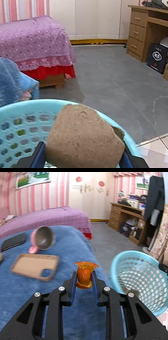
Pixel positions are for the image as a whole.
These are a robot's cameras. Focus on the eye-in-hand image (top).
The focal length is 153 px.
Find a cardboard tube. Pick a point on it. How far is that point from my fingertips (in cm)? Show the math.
Where the fingertips would meet: pixel (82, 145), depth ≈ 12.9 cm
Cardboard tube: pixel (85, 143), depth ≈ 9.7 cm
Ahead = object depth − fingertip depth = 9.7 − 12.9 = -3.2 cm
Right of the fingertips ≈ 0.2 cm
Down from the fingertips ≈ -1.0 cm
Total distance = √(ahead² + right² + down²) = √((-3.2)² + 0.2² + (-1.0)²) = 3.4 cm
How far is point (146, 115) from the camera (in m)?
0.990
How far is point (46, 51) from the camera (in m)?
0.971
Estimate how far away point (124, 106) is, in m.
1.073
